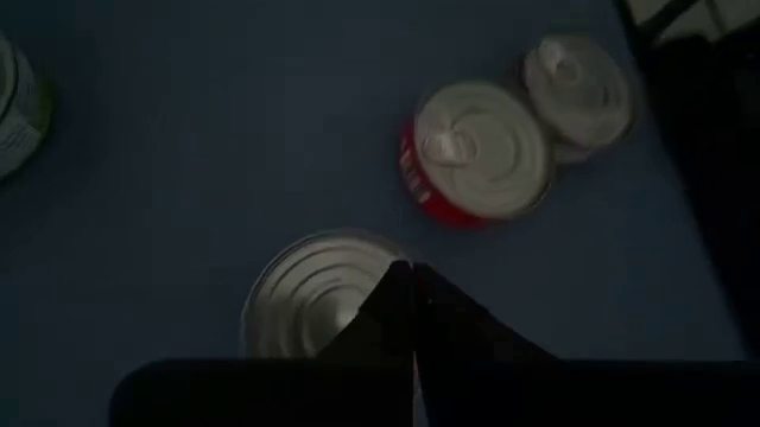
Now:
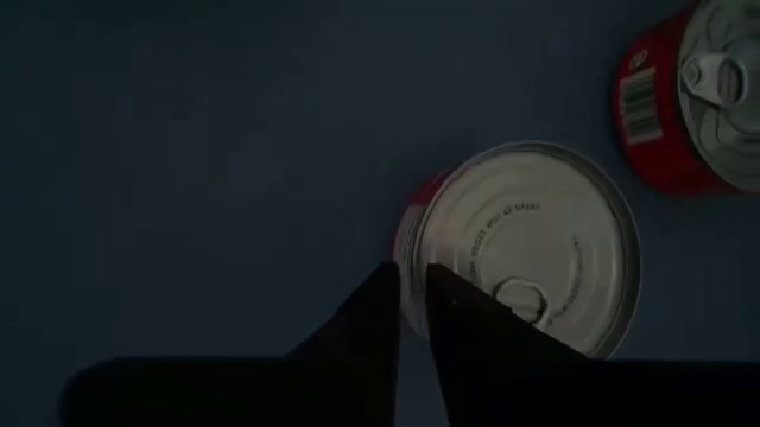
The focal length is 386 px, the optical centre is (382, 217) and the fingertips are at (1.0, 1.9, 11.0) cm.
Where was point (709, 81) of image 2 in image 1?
[450, 150]
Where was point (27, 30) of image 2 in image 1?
out of view
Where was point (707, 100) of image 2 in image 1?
[452, 163]
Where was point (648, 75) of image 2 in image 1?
[409, 154]
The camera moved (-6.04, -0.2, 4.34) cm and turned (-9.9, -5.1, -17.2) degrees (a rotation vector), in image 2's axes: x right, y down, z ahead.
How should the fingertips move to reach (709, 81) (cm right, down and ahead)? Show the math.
Match in image 1: (450, 150)
Lens distortion: small
Without the rotation = (450, 150) rotated by (9.9, 5.1, 17.2) degrees = (518, 108)
Shift in x = 518 − 709 = -191 px
Pixels from centre = 518 − 382 = 136 px
Depth = (focal length × move right − pixels from centre × move ahead) / shift = (386 × (-6.04) − 136 × 4.34) / (-191) = (-2331.44 − 590.24) / (-191) = -2921.68 / (-191) = 15.3 cm
Right of the camera ≈ 13.1 cm
Down from the camera ≈ -5.5 cm
From the fingertips = (right, down, depth) − fingertips = (13.1, -5.5, 15.3) − (1.0, 1.9, 11.0) = (12.1, -7.4, 4.3) cm
Between the fingers? no
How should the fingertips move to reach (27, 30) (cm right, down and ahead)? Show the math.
Match in image 1: out of view, so can't triangulate
Estimated depth ≈ 12.3 cm
Right of the camera = (x − centre x) × depth / focal length = (27 − 382) × 12.3 / 386 = -11.3 cm
Down from the camera = (y − centre y) × depth / focal length = (30 − 217) × 12.3 / 386 = -6.0 cm
From the fingertips = (right, down, depth) − fingertips = (-11.3, -6.0, 12.3) − (1.0, 1.9, 11.0) = (-12.3, -7.9, 1.3) cm
Between the fingers? no
